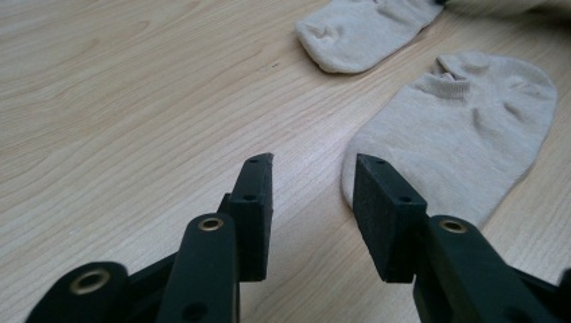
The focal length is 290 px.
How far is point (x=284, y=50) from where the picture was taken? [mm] 228
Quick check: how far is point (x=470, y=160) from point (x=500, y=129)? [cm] 3.2
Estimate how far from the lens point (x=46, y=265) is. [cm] 13.6
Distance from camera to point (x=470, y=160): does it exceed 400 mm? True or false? False
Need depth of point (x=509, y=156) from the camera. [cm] 17.3
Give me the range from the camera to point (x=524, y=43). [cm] 24.0
